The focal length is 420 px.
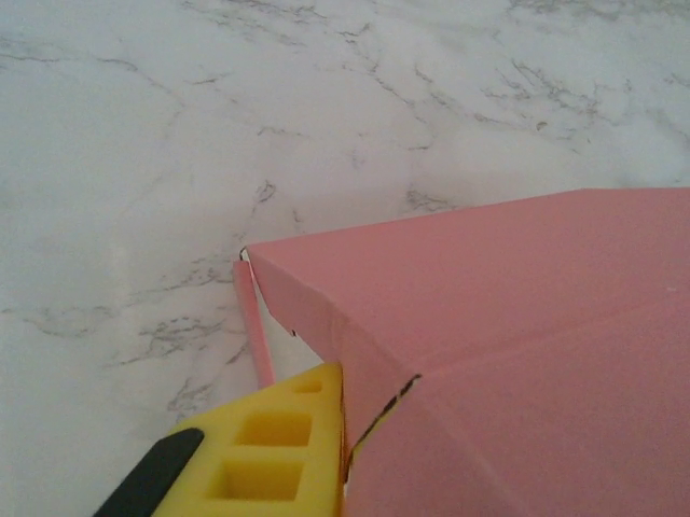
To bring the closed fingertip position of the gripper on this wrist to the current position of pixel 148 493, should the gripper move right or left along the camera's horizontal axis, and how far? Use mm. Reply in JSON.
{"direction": "left", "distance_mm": 24}

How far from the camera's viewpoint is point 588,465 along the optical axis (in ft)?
0.167

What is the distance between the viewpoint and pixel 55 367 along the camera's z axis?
154mm

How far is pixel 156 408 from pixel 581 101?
383mm

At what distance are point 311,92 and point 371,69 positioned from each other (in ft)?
0.170

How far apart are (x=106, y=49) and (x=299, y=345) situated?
0.177 m

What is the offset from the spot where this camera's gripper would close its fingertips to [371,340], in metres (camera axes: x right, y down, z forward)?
(0.004, -0.014, -0.018)

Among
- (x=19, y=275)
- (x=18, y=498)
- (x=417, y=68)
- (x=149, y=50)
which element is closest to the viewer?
(x=18, y=498)

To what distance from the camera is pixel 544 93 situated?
0.337 metres

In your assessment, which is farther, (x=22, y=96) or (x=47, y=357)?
(x=22, y=96)

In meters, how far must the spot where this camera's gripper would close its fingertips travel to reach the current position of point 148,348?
0.107

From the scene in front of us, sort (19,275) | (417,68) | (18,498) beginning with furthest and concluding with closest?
(417,68) > (19,275) > (18,498)

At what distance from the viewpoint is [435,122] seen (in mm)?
277

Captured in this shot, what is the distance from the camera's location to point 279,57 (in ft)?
0.819

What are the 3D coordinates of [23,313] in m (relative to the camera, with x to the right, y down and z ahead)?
(-0.120, 0.021, 0.156)

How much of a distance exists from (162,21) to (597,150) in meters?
0.322

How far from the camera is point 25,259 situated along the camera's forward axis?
163 mm

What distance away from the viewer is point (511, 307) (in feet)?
0.281

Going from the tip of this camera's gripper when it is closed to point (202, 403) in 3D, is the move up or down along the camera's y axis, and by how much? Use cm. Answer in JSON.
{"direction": "down", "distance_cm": 2.9}

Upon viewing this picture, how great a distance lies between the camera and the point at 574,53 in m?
0.378

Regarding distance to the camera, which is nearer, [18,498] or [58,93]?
[18,498]

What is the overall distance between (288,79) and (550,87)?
0.226 m

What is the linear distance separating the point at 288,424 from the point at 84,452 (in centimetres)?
12.0

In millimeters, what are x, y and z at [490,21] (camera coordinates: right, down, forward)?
(122, -196, 348)

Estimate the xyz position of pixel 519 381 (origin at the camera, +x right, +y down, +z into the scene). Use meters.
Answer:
(0.027, 0.019, 0.064)

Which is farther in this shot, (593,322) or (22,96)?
(22,96)

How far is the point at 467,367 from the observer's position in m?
0.067
